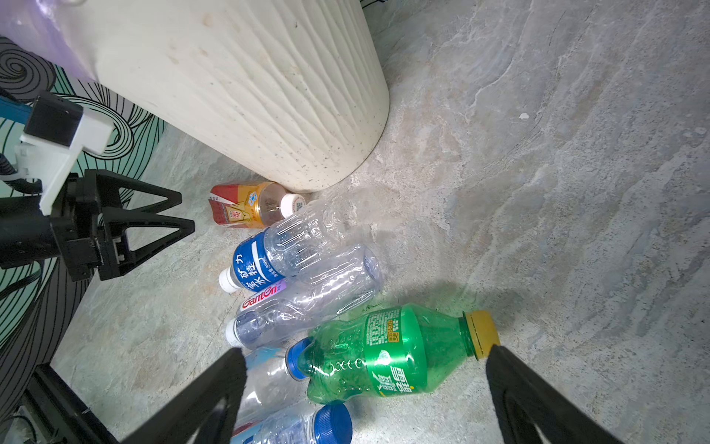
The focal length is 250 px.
The remaining forward travel before the fingers are even with the orange-red bottle at column 247, row 205 is 229 mm.
The side offset from the fingertips to the yellow cap works out to 84 mm right.
From the hand's current position, the orange-red bottle at column 247, row 205 is to the left.
The TCP must translate sideways to align with the green bottle at column 388, row 353, by 19 mm right.
